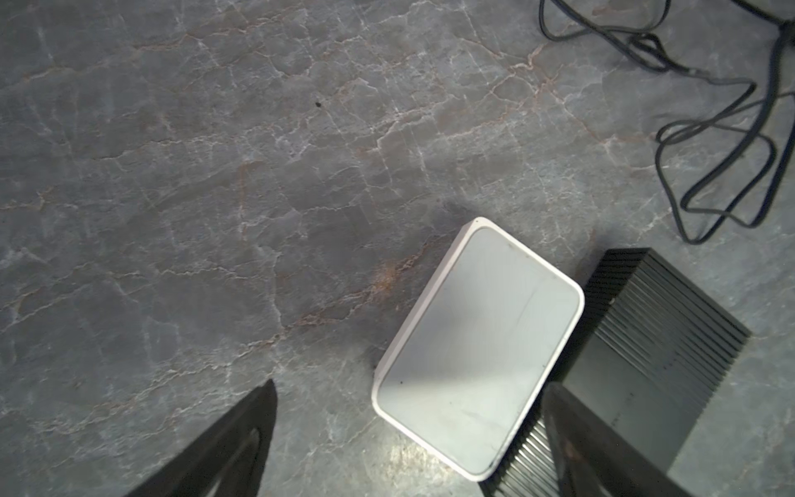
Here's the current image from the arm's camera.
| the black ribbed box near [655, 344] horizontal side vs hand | right |
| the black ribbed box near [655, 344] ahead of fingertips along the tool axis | 4.1 cm |
